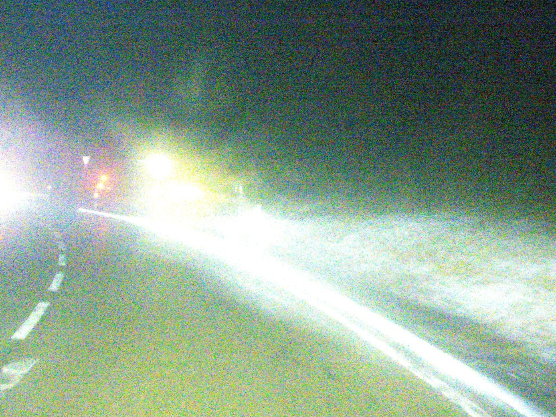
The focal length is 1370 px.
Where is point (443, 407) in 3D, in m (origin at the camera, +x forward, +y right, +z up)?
(9.97, 1.20, -1.43)

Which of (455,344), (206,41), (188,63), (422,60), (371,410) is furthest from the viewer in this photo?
(188,63)

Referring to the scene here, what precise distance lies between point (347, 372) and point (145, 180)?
46059 mm

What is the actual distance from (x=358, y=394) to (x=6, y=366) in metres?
3.10

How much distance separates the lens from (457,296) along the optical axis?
19.4m

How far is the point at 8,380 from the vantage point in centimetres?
1098

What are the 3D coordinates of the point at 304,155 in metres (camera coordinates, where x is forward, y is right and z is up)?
(48.24, 0.91, 1.83)

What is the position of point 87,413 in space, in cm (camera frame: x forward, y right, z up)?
(924, -128, -138)

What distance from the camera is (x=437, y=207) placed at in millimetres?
34421

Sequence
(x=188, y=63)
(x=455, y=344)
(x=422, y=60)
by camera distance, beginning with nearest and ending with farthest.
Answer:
(x=455, y=344), (x=422, y=60), (x=188, y=63)

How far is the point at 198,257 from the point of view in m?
51.6

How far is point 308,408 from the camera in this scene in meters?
9.76

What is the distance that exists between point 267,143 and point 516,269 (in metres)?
32.5

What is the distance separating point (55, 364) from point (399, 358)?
3.13 metres

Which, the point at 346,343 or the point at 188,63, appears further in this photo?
the point at 188,63

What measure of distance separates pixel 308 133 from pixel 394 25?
11349mm

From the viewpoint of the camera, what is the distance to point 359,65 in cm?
4054

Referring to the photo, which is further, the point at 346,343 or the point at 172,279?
the point at 172,279

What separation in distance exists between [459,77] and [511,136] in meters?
9.71

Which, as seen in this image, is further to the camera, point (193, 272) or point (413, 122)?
point (193, 272)

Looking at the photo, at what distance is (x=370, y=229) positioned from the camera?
32978mm

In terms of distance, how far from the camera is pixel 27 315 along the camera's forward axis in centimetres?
1605

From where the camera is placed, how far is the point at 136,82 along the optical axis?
2244 inches
